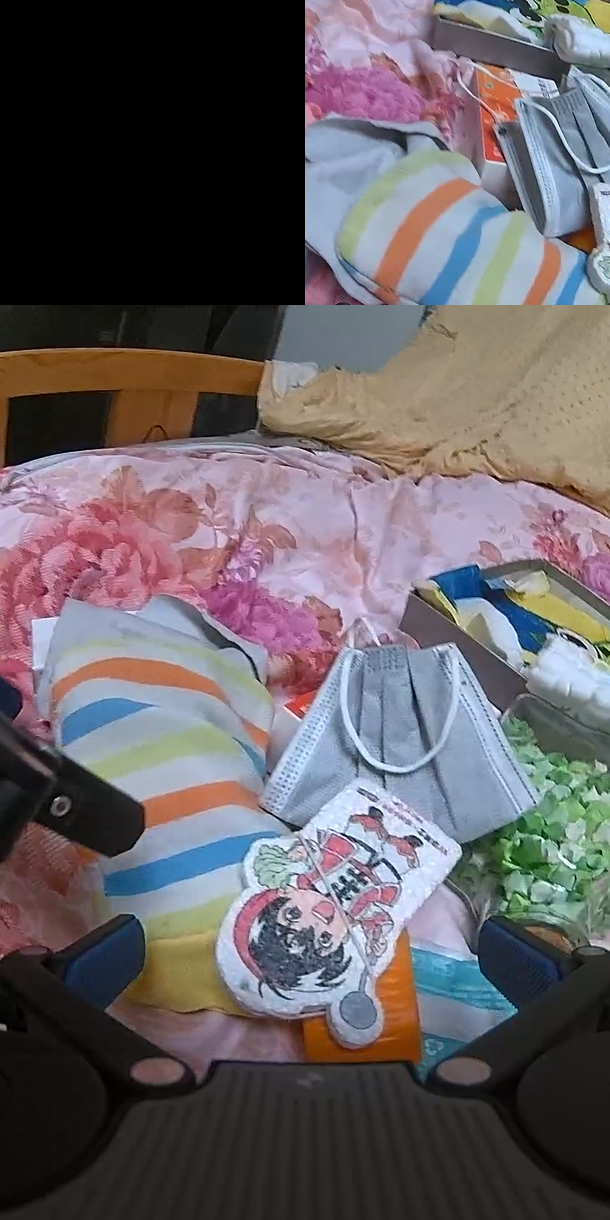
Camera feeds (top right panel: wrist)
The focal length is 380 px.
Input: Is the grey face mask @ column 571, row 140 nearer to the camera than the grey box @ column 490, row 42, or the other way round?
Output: Should be the grey face mask.
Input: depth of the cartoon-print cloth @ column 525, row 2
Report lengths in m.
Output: Estimated at 0.501m.
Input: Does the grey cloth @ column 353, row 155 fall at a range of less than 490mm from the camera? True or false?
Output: true
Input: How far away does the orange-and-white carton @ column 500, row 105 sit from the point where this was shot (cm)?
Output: I'd say 28.2cm.
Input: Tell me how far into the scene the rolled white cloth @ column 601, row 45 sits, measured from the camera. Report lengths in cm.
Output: About 31.6cm from the camera.
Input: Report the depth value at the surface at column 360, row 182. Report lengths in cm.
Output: About 19.7cm.
